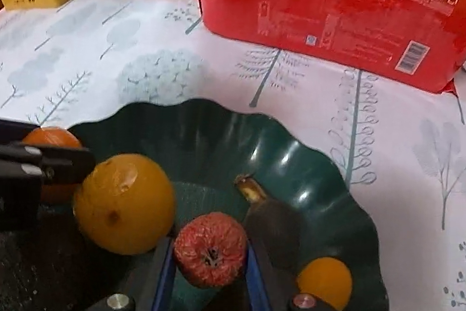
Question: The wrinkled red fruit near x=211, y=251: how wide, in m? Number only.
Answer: 0.029

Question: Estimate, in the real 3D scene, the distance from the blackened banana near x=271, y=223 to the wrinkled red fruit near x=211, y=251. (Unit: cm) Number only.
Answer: 4.7

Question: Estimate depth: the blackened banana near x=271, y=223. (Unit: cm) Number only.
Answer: 14.4

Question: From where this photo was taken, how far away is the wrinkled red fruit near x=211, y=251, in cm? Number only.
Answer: 10.8

